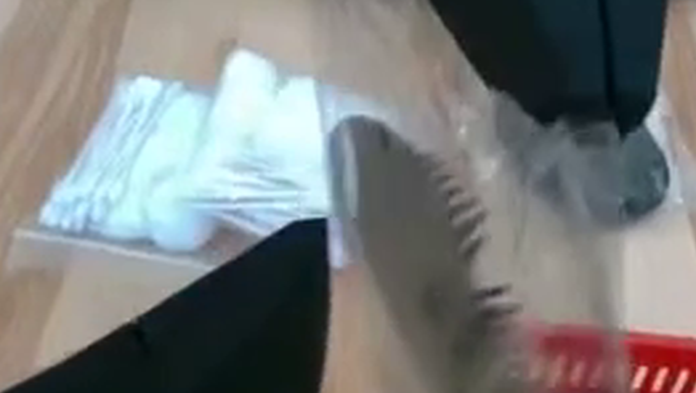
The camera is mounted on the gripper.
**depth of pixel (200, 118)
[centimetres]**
38.6 centimetres

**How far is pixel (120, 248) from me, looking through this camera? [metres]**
0.355 metres

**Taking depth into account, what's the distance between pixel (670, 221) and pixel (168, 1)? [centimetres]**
28.0 centimetres

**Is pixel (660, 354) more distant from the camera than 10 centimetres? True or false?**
true

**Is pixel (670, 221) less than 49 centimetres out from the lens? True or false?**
true

